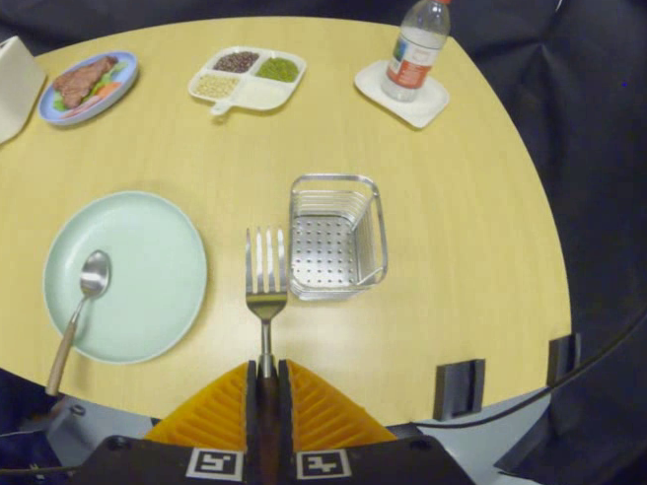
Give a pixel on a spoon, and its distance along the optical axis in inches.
(95, 271), 11.4 inches
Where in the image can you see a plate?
(152, 262)
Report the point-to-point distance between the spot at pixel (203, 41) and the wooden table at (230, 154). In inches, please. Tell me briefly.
roughly 13.8 inches
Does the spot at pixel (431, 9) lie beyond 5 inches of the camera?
Yes
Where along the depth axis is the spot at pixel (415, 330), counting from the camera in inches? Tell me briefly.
That's 12.1 inches.
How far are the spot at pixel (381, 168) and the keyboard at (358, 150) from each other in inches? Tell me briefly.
This image doesn't seem to have a keyboard in it.
